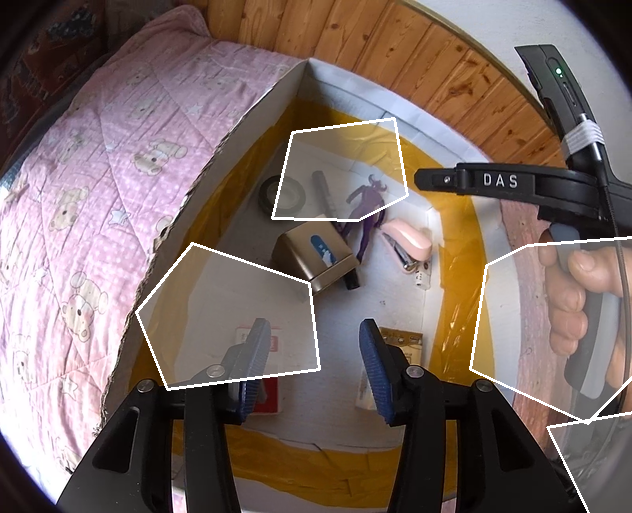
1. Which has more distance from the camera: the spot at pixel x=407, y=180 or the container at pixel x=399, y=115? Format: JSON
{"value": "spot at pixel x=407, y=180"}
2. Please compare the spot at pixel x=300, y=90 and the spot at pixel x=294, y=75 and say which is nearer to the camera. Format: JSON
{"value": "spot at pixel x=294, y=75"}
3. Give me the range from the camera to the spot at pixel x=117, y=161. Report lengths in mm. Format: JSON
{"value_mm": 204}
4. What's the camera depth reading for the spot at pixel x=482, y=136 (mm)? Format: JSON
{"value_mm": 433}
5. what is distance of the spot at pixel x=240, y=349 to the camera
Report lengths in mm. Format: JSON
{"value_mm": 90}
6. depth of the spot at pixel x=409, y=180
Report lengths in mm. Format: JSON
{"value_mm": 269}
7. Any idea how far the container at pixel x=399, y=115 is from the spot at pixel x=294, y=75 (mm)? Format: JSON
{"value_mm": 107}
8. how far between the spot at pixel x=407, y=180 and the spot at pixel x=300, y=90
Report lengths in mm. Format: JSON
{"value_mm": 162}
